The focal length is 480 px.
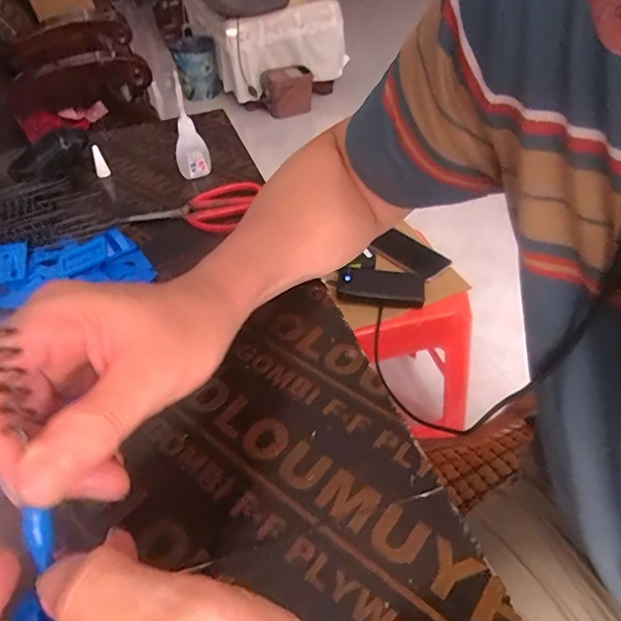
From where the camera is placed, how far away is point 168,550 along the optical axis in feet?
0.837

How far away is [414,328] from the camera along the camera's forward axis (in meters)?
0.867

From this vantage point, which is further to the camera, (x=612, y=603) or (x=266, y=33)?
(x=266, y=33)

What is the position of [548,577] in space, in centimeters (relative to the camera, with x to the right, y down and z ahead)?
(21.0, 23.6, 42.2)

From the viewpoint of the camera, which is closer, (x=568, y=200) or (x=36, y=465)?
(x=36, y=465)

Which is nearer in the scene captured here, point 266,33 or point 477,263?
point 477,263

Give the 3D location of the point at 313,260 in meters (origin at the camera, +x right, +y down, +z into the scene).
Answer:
(0.003, -0.038, 0.368)

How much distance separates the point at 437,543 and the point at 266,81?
2716 millimetres

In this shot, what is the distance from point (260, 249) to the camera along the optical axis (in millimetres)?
323

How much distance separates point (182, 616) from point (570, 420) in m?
0.305

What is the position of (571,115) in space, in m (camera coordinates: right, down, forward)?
(0.133, -0.100, 0.244)

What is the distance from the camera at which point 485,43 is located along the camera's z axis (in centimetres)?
26.0

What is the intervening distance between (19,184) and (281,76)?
2.362 meters

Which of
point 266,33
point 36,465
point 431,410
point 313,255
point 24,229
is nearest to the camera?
point 36,465

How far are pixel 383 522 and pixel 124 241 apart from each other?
13.51 inches

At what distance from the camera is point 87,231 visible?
475 millimetres

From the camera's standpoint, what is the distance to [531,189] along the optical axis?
28.1 centimetres

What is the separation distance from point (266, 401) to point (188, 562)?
0.349 ft

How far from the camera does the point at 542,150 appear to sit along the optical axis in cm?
26.2

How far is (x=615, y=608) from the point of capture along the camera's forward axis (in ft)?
1.295

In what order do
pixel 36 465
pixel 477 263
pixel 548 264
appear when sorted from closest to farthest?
pixel 36 465 < pixel 548 264 < pixel 477 263

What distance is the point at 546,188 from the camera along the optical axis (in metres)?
0.274
